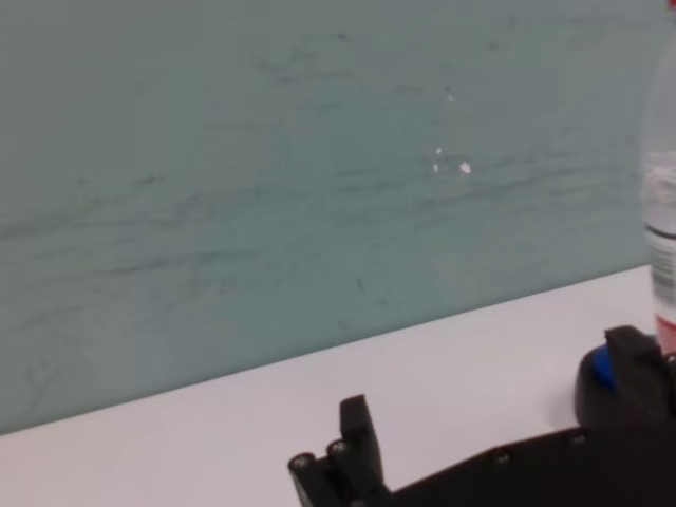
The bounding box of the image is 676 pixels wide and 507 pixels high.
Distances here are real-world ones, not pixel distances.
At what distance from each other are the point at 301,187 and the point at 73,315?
0.193 m

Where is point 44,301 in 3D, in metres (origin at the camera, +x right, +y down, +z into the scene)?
(-0.217, 0.026, 0.462)

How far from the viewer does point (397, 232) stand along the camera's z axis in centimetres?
52.3

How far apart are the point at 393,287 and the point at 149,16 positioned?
0.274 metres

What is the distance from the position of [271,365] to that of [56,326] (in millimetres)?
162

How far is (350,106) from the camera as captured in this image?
1.610 ft

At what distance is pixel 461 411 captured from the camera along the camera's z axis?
394 mm

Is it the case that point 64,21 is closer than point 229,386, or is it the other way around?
point 64,21

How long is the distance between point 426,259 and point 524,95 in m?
0.157

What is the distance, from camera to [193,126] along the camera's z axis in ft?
1.519

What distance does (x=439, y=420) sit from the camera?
1.271ft

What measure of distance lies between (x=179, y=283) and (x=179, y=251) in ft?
0.081

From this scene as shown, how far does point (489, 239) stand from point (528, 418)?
0.678ft

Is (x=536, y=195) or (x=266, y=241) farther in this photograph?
(x=536, y=195)

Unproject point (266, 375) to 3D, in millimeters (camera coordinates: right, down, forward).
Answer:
(-62, 86, 494)

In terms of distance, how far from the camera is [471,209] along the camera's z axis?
1.761 ft

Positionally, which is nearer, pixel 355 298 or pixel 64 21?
pixel 64 21

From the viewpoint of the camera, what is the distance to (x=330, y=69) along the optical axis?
1.576 feet

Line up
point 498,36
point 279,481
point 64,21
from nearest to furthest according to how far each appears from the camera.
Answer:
point 279,481
point 64,21
point 498,36

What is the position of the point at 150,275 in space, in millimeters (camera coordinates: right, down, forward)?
(-147, 7, 478)

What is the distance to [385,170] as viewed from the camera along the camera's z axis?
50.9 cm

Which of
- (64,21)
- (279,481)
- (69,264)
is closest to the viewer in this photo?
(279,481)

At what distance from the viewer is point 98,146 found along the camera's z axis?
0.449m
